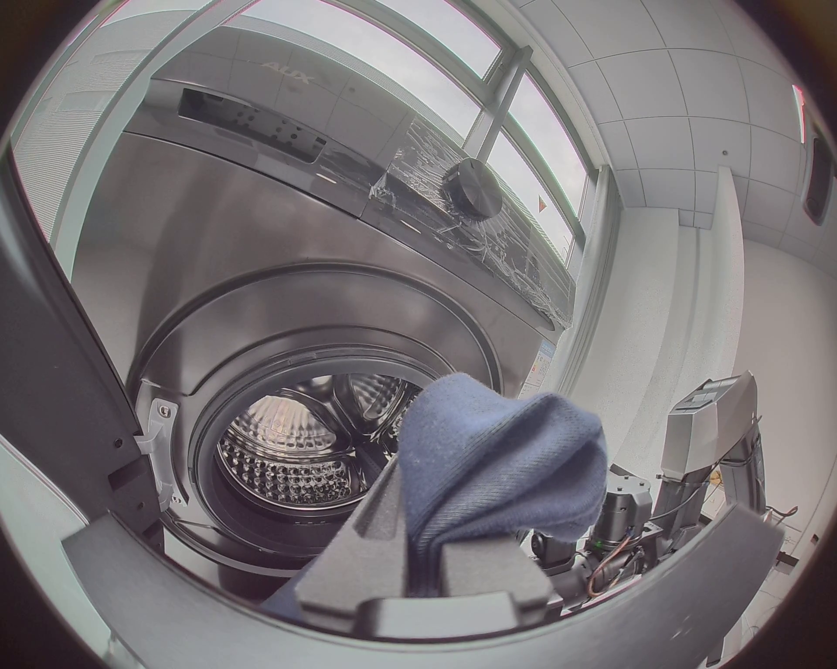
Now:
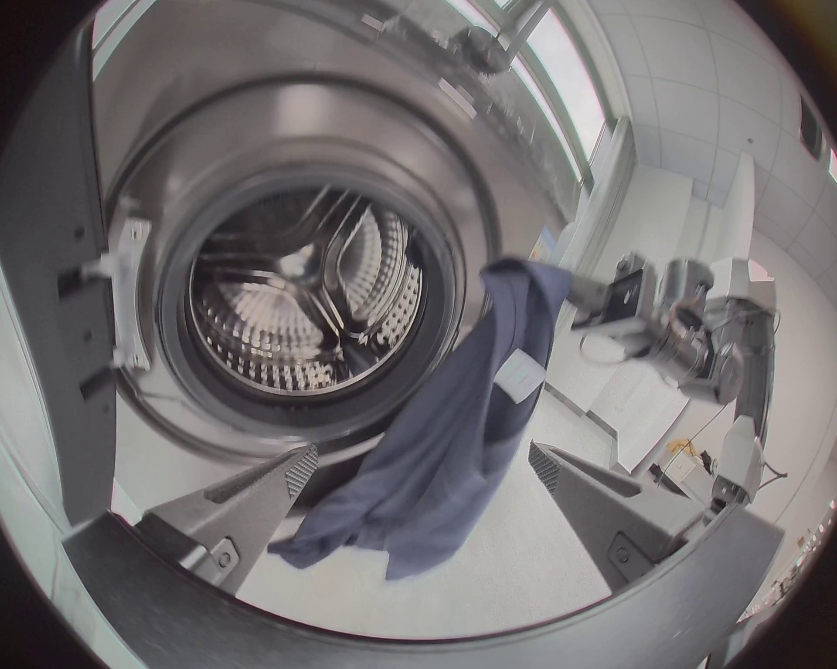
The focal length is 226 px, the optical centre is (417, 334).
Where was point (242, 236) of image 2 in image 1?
hidden
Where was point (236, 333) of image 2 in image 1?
[250, 436]
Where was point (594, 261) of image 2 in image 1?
[595, 319]
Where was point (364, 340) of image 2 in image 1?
[375, 437]
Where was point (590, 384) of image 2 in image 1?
[610, 439]
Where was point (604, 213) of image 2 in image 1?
[600, 267]
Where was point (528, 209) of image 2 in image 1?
[524, 335]
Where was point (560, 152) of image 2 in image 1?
[553, 265]
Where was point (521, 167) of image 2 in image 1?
[515, 301]
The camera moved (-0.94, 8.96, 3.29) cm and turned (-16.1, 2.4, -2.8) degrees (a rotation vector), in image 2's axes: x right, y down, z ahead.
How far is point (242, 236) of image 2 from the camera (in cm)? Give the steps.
Match in image 1: hidden, so can't triangulate
Depth ≈ 33.2 cm
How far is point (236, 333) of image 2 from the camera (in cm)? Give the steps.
Match in image 1: (250, 436)
Lens distortion: too large to triangulate
Depth ≈ 39.0 cm
